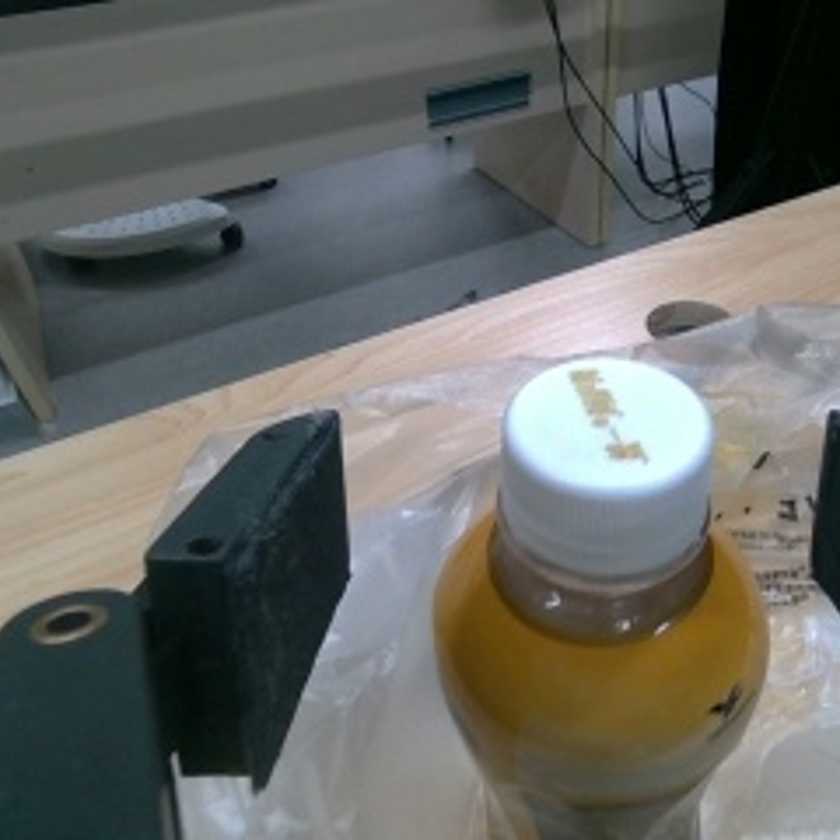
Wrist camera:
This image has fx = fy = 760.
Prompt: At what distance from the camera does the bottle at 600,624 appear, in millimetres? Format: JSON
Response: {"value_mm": 111}

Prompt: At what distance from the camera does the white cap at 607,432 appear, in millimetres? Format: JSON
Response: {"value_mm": 104}

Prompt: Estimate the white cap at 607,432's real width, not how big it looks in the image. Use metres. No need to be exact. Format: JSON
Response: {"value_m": 0.03}

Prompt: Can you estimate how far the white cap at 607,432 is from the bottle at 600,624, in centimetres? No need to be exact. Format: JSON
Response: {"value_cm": 3}

